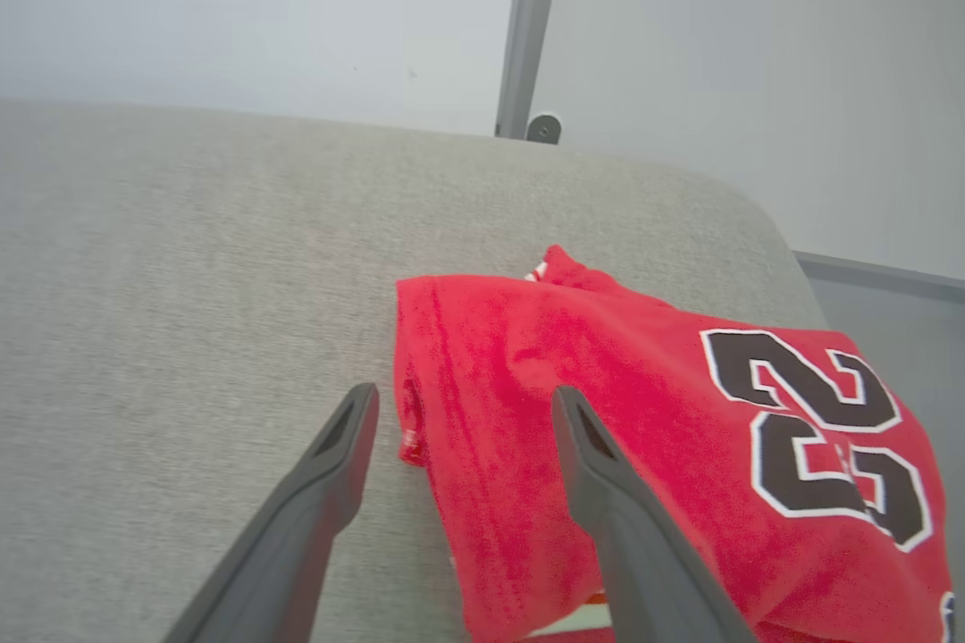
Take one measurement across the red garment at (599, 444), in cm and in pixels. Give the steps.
Physical size ~ 21.9 cm
Opposite edges: (402, 443), (929, 446)
Apparent size = sqrt((929 - 402)**2 + (446 - 443)**2) = 527 px
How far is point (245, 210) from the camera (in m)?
0.27
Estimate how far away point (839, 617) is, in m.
0.14
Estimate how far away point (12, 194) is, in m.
0.27
